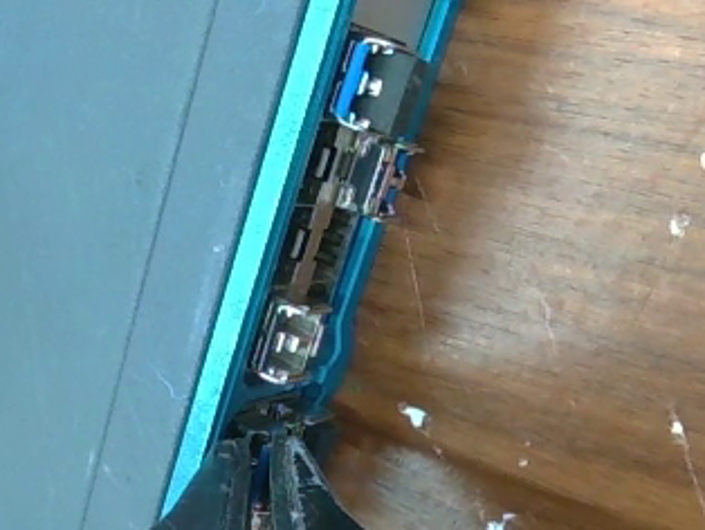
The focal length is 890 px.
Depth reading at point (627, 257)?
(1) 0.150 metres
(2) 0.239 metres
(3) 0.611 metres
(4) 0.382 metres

1

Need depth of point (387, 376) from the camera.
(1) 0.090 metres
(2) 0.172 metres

2

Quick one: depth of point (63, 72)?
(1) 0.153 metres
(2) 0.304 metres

1

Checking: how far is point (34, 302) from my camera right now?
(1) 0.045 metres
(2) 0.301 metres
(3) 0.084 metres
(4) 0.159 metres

4

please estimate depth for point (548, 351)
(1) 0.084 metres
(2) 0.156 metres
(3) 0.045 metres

2

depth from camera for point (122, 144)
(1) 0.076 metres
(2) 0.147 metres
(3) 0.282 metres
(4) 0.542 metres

2

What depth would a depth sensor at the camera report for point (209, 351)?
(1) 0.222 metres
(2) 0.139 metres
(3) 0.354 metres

2

